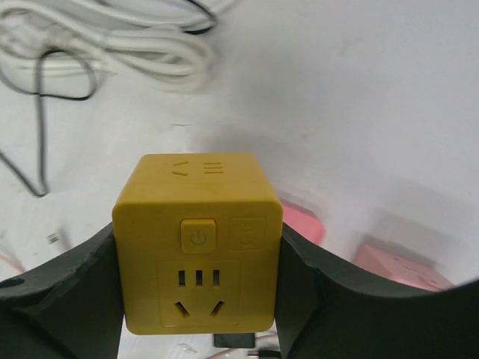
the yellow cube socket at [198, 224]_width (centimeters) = 5.5
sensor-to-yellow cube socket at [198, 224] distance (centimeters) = 10.5
